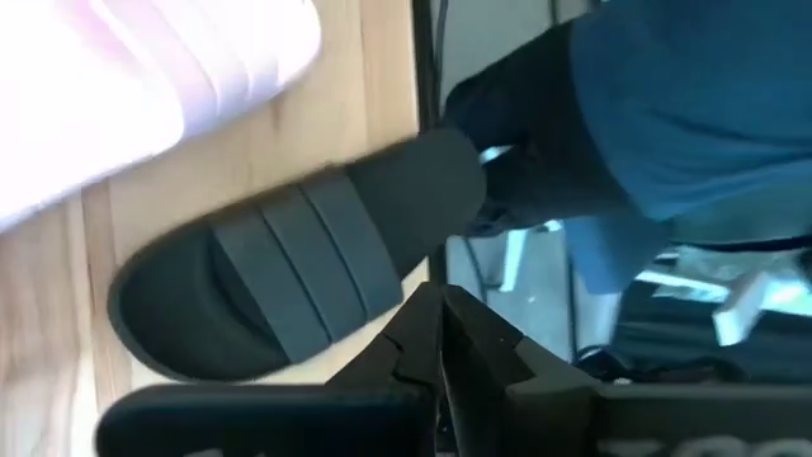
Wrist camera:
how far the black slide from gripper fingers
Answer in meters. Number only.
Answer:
0.131
